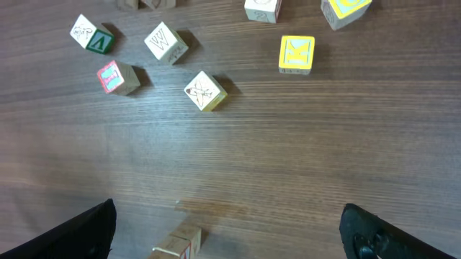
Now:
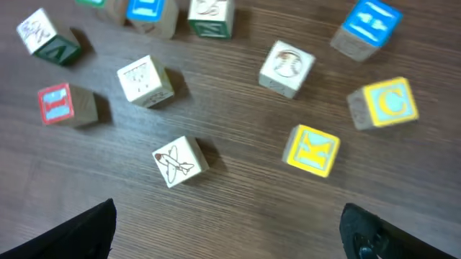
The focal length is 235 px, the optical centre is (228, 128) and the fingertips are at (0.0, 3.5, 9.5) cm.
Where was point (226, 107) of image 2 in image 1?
[229, 45]
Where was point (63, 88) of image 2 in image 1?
[111, 64]
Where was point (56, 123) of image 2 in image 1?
[114, 91]
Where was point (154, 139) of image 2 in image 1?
[183, 86]
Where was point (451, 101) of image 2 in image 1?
out of view
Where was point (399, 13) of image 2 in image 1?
out of view
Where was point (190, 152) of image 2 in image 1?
[209, 81]
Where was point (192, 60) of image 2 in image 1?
[195, 18]
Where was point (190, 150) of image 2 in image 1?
[209, 79]
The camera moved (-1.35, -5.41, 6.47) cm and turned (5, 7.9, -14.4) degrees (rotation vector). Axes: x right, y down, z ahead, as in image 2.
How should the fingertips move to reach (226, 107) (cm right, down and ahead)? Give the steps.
Match in image 1: (229, 45)
Lens distortion: small
Without the rotation = (229, 45) rotated by (-5, -7.9, 14.4) degrees = (215, 66)
Shift in y = 66 - 107 = -41 px
Pixels from centre = 66 - 128 = -62 px
Depth = (focal length × move down - pixels from centre × move ahead) / shift = (235 × (-5.41) - (-62) × 6.47) / (-41) = (-1271.35 - (-401.14)) / (-41) = -870.21 / (-41) = 21.2 cm
Right of the camera = (x - centre x) × depth / focal length = (226 - 228) × 21.2 / 235 = -0.2 cm
Down from the camera = (y - centre y) × depth / focal length = (107 - 128) × 21.2 / 235 = -1.9 cm
From the fingertips = (right, down, depth) - fingertips = (-0.2, -1.9, 21.2) - (0.0, 3.5, 9.5) = (-0.2, -5.4, 11.7) cm
Between the fingers? no
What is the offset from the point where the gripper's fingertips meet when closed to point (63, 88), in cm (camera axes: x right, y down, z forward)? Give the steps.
Match in image 1: (111, 64)
Lens distortion: small
Without the rotation = (111, 64) rotated by (-5, -7.9, 14.4) degrees = (90, 49)
Shift in y = 49 - 88 = -39 px
Pixels from centre = 49 - 128 = -79 px
Depth = (focal length × move down - pixels from centre × move ahead) / shift = (235 × (-5.41) - (-79) × 6.47) / (-39) = (-1271.35 - (-511.13)) / (-39) = -760.22 / (-39) = 19.5 cm
Right of the camera ≈ -13.9 cm
Down from the camera ≈ -3.4 cm
From the fingertips = (right, down, depth) - fingertips = (-13.9, -3.4, 19.5) - (0.0, 3.5, 9.5) = (-13.9, -6.9, 10.0) cm
Between the fingers? no
